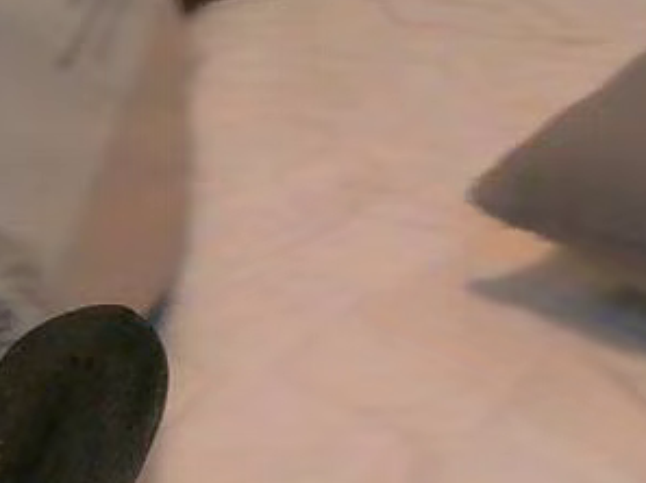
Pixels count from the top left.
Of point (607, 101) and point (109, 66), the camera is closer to point (607, 101).
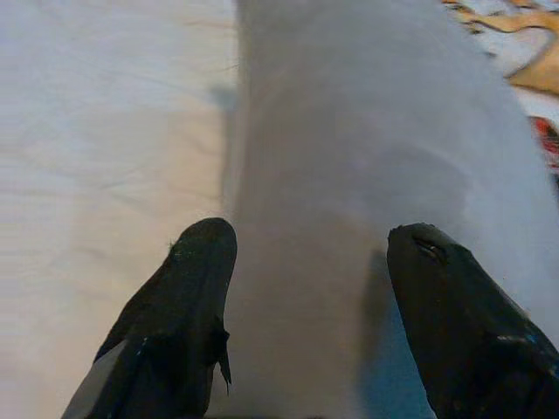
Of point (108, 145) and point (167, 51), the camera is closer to point (108, 145).
